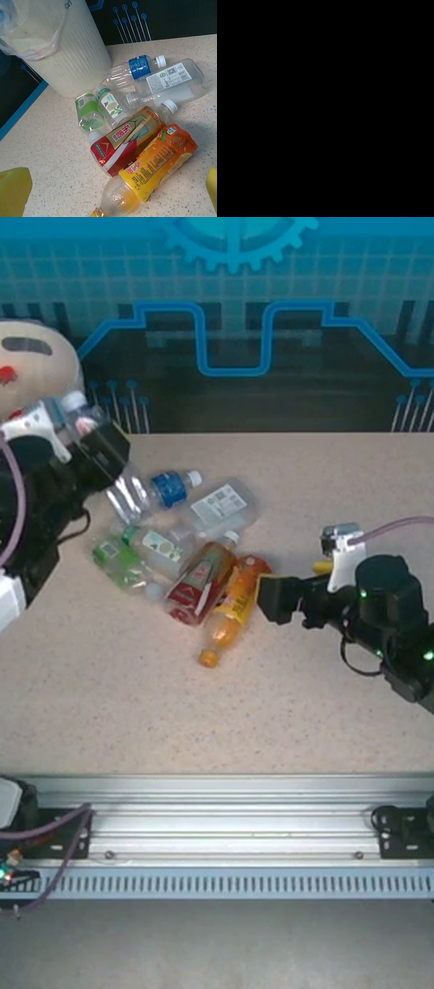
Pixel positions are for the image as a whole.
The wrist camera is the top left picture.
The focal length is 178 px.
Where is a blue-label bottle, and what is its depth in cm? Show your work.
Pixel: (139, 68)
Edge pixels: (108, 84), (162, 55)
Apparent span = √((162 − 108)² + (84 − 55)²) = 61 px
Physical span ≈ 15.7 cm
Distance = focal length × physical span ÷ apparent span = 178 × 15.7 ÷ 61 = 45.8 cm
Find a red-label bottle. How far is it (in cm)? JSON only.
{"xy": [126, 140], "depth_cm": 30.8}
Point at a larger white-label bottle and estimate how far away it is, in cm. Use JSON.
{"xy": [169, 81], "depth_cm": 37.2}
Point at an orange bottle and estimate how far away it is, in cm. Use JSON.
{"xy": [160, 165], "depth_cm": 26.4}
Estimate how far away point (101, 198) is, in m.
0.277
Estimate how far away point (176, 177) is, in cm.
29.5
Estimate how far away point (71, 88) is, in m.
0.537
